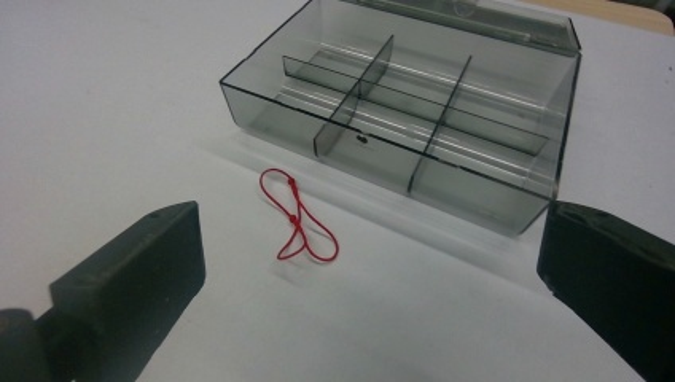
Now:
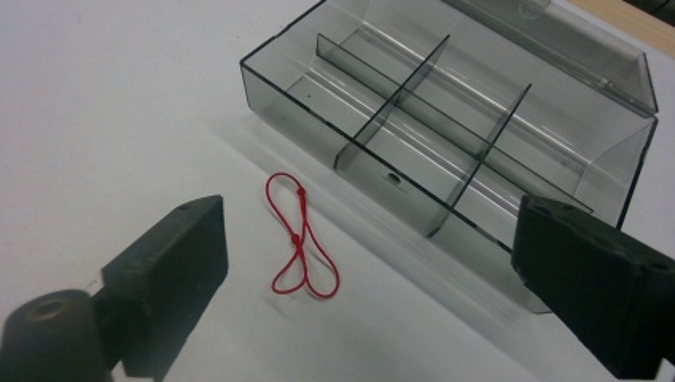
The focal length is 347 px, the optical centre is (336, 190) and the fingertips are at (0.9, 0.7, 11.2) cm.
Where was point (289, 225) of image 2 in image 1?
[286, 209]
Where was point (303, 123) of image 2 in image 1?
[285, 129]
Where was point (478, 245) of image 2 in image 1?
[456, 193]
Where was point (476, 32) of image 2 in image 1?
[416, 28]
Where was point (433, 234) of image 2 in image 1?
[411, 185]
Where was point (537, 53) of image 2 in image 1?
[466, 29]
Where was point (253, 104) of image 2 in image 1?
[239, 121]
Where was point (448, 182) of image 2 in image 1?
[420, 148]
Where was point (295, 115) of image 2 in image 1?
[277, 125]
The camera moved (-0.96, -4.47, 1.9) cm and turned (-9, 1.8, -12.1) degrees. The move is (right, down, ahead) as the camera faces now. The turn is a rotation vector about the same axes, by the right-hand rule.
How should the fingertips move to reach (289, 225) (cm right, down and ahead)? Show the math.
In image 1: (286, 209)
Lens distortion: small
Corrected for the turn = (286, 209) rotated by (9, -1.8, 12.1) degrees = (277, 142)
Parallax in y = 142 - 225 = -83 px
Pixels from centre = 142 - 190 = -48 px
Depth = (focal length * move down - pixels from centre * move ahead) / parallax = (347 * (-4.47) - (-48) * 1.9) / (-83) = (-1551.09 - (-91.2)) / (-83) = -1459.89 / (-83) = 17.6 cm
Right of the camera = (x - centre x) * depth / focal length = (289 - 336) * 17.6 / 347 = -2.4 cm
Down from the camera = (y - centre y) * depth / focal length = (225 - 190) * 17.6 / 347 = 1.8 cm
From the fingertips = (right, down, depth) - fingertips = (-2.4, 1.8, 17.6) - (0.9, 0.7, 11.2) = (-3.3, 1.1, 6.4) cm
Between the fingers? no
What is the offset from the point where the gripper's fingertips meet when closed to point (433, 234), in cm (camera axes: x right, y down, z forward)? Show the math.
In image 1: (411, 185)
Lens distortion: small
Corrected for the turn = (411, 185) rotated by (9, -1.8, 12.1) degrees = (406, 145)
Parallax in y = 145 - 234 = -89 px
Pixels from centre = 145 - 190 = -45 px
Depth = (focal length * move down - pixels from centre * move ahead) / parallax = (347 * (-4.47) - (-45) * 1.9) / (-89) = (-1551.09 - (-85.5)) / (-89) = -1465.59 / (-89) = 16.5 cm
Right of the camera = (x - centre x) * depth / focal length = (433 - 336) * 16.5 / 347 = 4.6 cm
Down from the camera = (y - centre y) * depth / focal length = (234 - 190) * 16.5 / 347 = 2.1 cm
From the fingertips = (right, down, depth) - fingertips = (4.6, 2.1, 16.5) - (0.9, 0.7, 11.2) = (3.7, 1.4, 5.3) cm
Between the fingers? no
